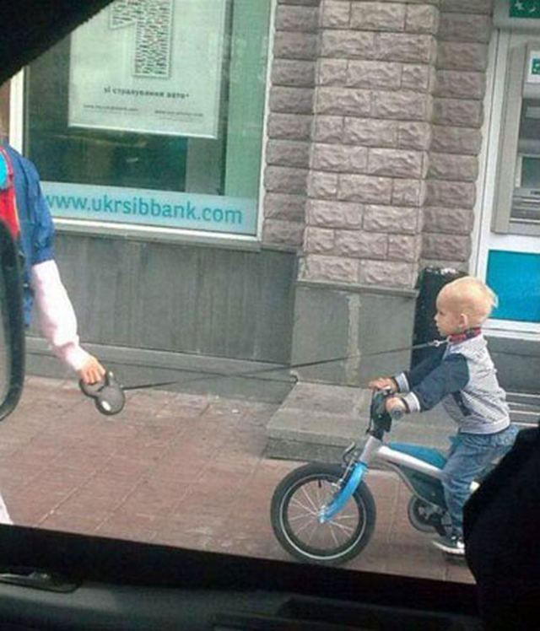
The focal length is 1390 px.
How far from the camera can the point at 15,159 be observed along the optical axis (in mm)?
3697

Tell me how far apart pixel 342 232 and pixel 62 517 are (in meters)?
2.66

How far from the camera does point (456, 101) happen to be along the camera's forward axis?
7.43 m

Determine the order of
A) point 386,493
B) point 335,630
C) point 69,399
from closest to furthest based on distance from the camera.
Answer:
point 335,630
point 386,493
point 69,399

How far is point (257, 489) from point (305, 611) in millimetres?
3753

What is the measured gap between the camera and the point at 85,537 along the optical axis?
2.19 m

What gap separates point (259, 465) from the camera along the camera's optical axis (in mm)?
6094

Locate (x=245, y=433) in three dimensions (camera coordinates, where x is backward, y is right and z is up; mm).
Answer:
(-6715, -120, -569)

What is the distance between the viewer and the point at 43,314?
3301mm

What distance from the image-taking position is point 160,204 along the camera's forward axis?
7.93m

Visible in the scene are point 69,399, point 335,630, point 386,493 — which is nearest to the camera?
point 335,630

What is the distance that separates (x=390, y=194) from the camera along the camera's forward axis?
7.28 metres

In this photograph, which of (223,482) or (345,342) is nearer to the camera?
(223,482)

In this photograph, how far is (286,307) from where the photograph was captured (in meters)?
7.70

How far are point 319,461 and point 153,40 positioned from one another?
2964 millimetres

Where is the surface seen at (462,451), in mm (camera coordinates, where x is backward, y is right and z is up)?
(-4574, 635, -449)

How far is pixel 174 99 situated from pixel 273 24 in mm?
746

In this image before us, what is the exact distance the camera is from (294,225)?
7629 millimetres

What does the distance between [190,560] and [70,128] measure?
6.11 m

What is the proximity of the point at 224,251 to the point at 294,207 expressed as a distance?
468 mm

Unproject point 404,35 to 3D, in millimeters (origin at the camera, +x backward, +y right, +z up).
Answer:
(-7117, 690, 1438)

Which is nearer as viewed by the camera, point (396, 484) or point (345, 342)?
point (396, 484)

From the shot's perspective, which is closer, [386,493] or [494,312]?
[386,493]
